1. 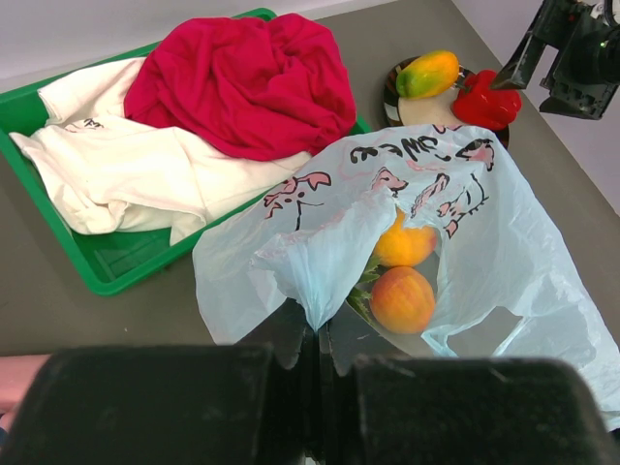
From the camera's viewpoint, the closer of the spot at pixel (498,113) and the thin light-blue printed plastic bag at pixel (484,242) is the thin light-blue printed plastic bag at pixel (484,242).
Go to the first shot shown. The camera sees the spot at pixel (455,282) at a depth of 15 inches.
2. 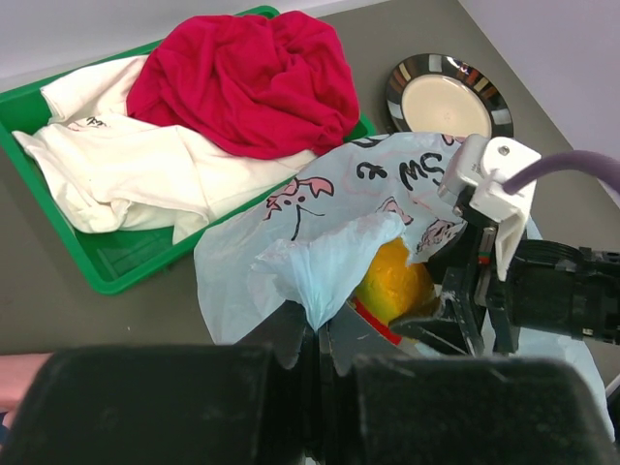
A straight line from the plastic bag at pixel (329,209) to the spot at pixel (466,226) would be 4 inches long.
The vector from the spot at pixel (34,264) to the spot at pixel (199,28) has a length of 13 inches.
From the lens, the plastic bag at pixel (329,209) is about 11 inches away.
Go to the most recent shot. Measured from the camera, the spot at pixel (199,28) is 18 inches away.
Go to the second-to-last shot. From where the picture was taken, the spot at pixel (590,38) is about 16 inches away.
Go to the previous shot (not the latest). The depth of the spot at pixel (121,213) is 16 inches.
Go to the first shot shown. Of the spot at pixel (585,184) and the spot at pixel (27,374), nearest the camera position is the spot at pixel (27,374).
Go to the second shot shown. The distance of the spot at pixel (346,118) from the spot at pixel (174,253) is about 10 inches.
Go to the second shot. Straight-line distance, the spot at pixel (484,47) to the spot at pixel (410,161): 21 inches.
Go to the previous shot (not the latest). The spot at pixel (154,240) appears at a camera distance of 17 inches.
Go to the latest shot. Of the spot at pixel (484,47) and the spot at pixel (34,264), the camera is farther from the spot at pixel (484,47).
